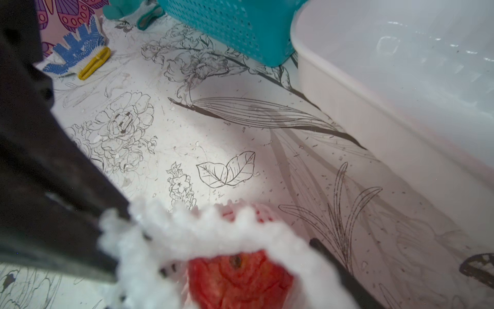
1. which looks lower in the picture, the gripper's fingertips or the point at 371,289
the point at 371,289
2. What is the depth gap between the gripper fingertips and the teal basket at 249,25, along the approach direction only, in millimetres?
about 150 mm
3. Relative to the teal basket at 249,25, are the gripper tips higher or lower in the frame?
lower
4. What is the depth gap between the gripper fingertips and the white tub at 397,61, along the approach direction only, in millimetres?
about 142 mm
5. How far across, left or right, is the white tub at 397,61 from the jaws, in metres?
right 0.162 m
